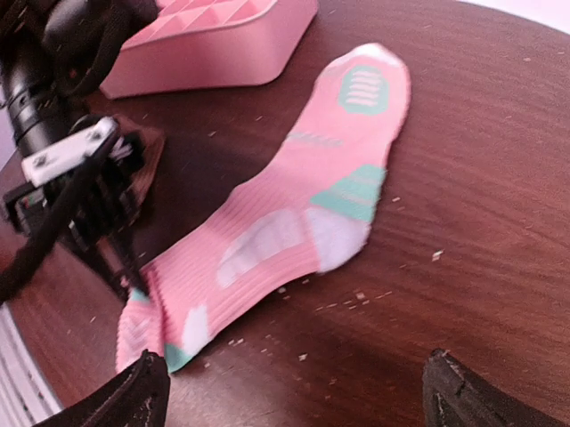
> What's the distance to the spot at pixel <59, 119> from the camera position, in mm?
136mm
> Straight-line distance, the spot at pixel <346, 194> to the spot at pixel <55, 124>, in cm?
18.9cm
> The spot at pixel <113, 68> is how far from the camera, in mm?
328mm
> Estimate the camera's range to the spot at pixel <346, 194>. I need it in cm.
19.7cm
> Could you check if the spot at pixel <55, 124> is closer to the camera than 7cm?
no
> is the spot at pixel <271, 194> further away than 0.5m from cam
no
